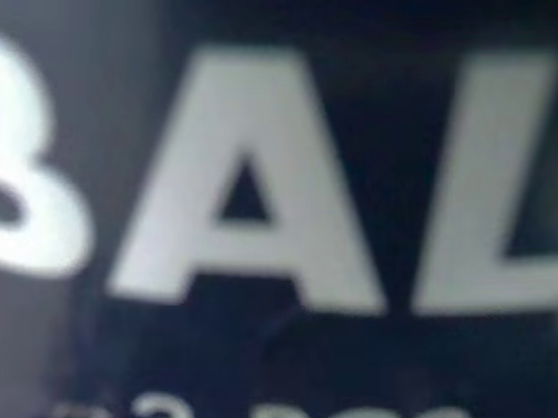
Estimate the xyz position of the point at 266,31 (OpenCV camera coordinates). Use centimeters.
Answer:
(-0.1, -0.9, 3.8)

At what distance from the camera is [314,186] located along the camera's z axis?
0.133ft

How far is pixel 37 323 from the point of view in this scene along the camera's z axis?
46mm

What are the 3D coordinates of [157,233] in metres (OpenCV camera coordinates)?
(-0.007, 0.001, 0.042)

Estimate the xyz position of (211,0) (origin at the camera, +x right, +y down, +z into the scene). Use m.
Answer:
(-0.003, -0.010, 0.037)

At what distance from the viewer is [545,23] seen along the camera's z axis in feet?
0.127

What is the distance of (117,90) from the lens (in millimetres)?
39

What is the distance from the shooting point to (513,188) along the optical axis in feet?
0.138

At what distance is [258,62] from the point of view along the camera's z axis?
0.038 m

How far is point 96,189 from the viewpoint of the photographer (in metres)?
0.041

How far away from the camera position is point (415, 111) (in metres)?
0.040

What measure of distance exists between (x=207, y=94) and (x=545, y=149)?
0.72 inches

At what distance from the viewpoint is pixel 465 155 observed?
0.041m
